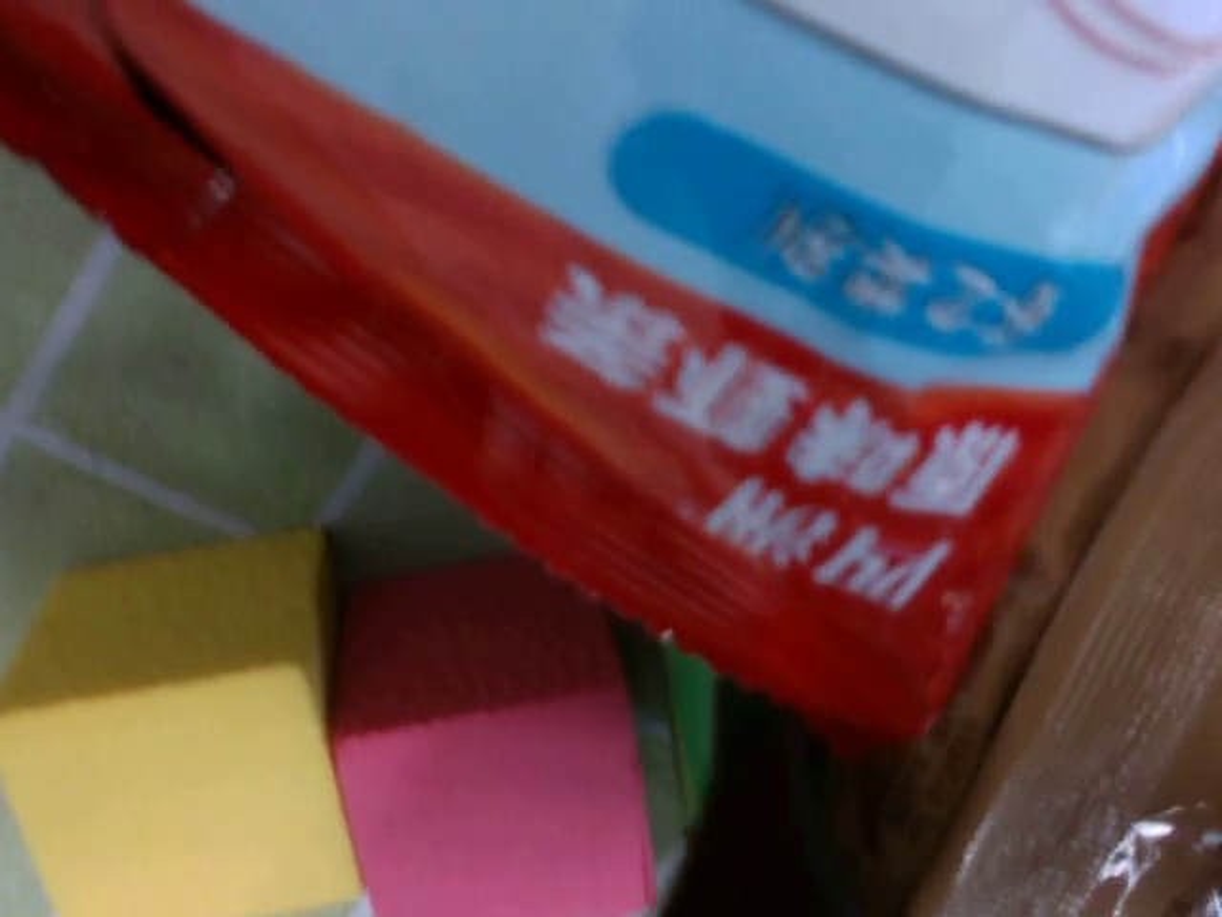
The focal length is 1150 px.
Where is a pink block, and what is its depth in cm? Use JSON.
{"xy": [485, 763], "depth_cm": 13.9}
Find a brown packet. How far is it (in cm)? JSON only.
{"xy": [1110, 726], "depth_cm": 9.0}
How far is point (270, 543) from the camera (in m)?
0.153
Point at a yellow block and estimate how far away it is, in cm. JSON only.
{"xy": [165, 747], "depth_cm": 13.2}
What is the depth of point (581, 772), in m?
0.142
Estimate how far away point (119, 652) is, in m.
0.134
